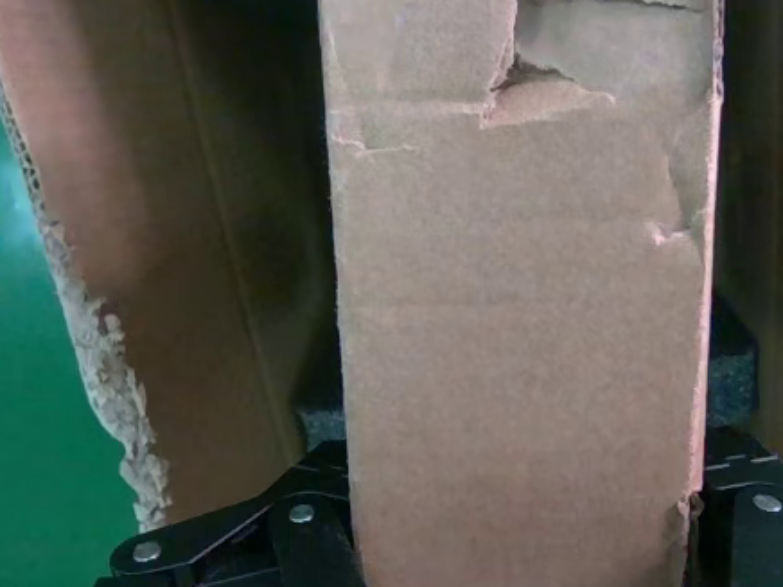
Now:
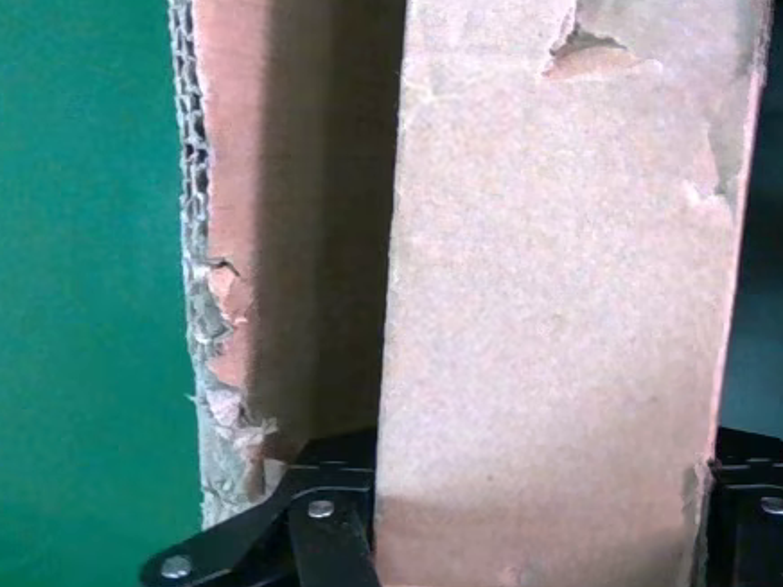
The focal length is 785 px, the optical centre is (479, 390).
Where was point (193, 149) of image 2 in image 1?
[27, 170]
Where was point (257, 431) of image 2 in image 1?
[96, 305]
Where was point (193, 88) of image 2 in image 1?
[20, 141]
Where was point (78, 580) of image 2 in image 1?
out of view
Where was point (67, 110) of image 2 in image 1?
out of view
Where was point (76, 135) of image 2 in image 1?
out of view
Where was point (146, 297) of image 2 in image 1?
out of view
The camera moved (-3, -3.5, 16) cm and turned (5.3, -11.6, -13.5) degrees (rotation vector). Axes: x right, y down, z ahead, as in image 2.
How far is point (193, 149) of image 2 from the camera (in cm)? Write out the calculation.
Match in image 1: (27, 170)
Lens distortion: small
With the camera's turn undone = (27, 170) rotated by (-5.3, 11.6, 13.5) degrees = (273, 190)
Disparity in x = 273 - 193 = 80 px
Pixels from centre = 273 - 479 = -206 px
Depth = (focal length × move right - pixels from centre × move ahead) / disparity = (785 × (-3) - (-206) × 16) / 80 = (-2355 - (-3296)) / 80 = 941 / 80 = 11.8 cm
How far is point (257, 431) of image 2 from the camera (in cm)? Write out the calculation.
Match in image 1: (96, 305)
Lens distortion: small
With the camera's turn undone = (96, 305) rotated by (-5.3, 11.6, 13.5) degrees = (298, 319)
Disparity in y = 319 - 431 = -112 px
Pixels from centre = 319 - 390 = -71 px
Depth = (focal length × move down - pixels from centre × move ahead) / disparity = (785 × (-3.5) - (-71) × 16) / (-112) = (-2747.5 - (-1136)) / (-112) = -1611.5 / (-112) = 14.4 cm
